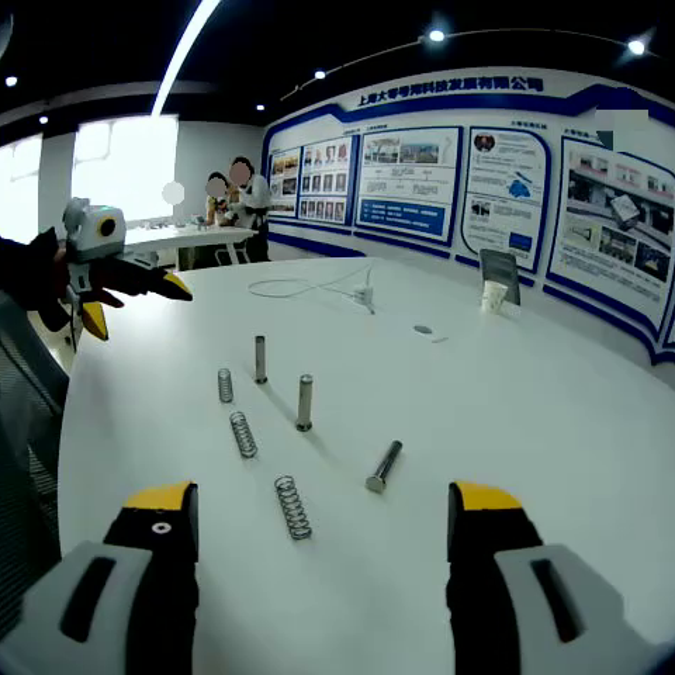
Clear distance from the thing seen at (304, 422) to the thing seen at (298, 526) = 2.5 inches
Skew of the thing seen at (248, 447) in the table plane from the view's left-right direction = 60 deg
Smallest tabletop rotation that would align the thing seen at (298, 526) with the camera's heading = 26 deg
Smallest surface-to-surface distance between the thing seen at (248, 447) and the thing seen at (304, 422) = 1.8 inches
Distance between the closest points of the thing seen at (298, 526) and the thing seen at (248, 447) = 1.4 inches
